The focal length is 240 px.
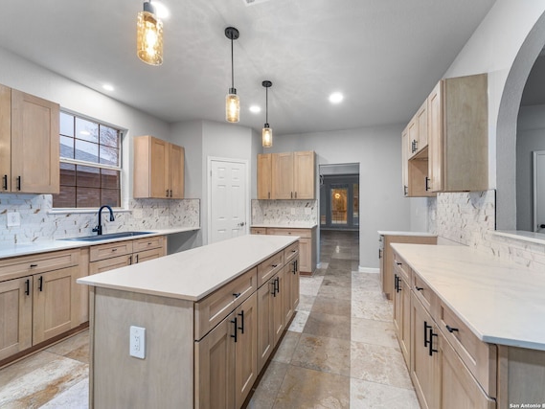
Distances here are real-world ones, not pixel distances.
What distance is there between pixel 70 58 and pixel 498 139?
4.02 metres

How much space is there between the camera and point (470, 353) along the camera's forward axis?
2.69ft

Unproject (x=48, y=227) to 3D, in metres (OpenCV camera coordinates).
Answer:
(-2.51, 0.26, 2.82)

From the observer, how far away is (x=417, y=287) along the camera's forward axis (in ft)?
4.81

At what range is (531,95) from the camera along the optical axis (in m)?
2.73

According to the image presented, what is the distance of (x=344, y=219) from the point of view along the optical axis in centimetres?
1146

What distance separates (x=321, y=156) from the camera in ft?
15.8

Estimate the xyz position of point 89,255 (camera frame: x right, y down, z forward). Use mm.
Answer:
(-1905, 531, 2596)

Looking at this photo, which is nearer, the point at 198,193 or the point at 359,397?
the point at 359,397

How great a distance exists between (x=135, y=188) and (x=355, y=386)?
3842 millimetres

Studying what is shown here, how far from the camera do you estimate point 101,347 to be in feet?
3.94

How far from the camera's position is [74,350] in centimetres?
224

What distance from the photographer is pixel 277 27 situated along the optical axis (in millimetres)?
2006

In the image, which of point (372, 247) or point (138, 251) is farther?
point (372, 247)

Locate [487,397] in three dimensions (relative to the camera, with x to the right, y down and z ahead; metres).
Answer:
(0.68, 0.61, 0.71)

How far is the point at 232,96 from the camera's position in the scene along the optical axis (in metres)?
1.95

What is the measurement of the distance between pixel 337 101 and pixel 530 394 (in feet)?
11.3

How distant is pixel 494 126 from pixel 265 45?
201 centimetres

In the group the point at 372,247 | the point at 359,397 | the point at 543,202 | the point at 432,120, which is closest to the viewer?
the point at 359,397

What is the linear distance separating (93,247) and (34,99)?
60.6 inches

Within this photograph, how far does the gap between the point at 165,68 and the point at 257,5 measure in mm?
1415

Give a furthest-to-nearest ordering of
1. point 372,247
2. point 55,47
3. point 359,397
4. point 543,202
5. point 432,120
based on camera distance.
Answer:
point 372,247 → point 543,202 → point 55,47 → point 432,120 → point 359,397

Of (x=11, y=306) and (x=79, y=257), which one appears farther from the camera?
(x=79, y=257)
